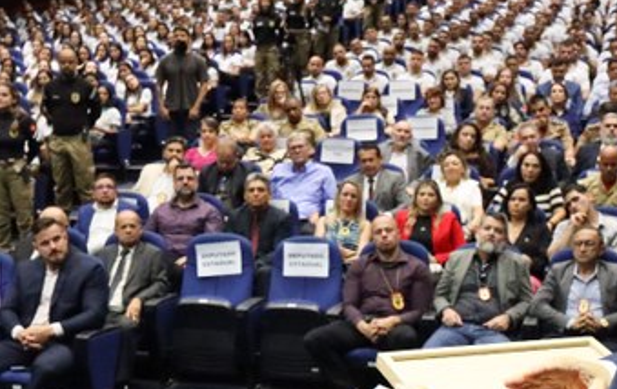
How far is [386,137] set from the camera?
36.2ft

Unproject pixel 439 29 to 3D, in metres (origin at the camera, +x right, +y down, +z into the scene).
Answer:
(1.66, -2.08, 16.85)

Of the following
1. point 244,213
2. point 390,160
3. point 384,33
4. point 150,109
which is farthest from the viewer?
point 384,33

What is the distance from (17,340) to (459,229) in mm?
2741

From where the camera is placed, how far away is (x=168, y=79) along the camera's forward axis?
12871mm

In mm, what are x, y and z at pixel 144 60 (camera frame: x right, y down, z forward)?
(-2080, -1696, 16732)

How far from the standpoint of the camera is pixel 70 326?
6.98 m

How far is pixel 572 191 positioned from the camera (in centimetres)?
752

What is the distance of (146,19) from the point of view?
22.5 metres

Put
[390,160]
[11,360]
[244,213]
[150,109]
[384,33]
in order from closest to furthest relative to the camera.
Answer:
[11,360] → [244,213] → [390,160] → [150,109] → [384,33]

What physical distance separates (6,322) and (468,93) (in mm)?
6762

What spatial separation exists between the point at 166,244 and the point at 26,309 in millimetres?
1180

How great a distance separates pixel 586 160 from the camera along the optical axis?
983cm

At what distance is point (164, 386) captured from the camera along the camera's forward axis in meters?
7.77

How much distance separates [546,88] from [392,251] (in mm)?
6087

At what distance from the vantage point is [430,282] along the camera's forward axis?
23.8 feet

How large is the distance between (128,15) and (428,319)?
17238mm

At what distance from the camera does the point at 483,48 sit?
15.2 m

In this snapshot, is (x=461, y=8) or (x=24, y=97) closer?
(x=24, y=97)

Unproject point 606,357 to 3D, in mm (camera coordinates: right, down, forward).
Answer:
(439, 240, 1947)

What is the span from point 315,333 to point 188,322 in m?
0.93

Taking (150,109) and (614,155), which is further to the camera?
(150,109)

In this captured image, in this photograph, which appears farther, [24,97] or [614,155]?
[24,97]
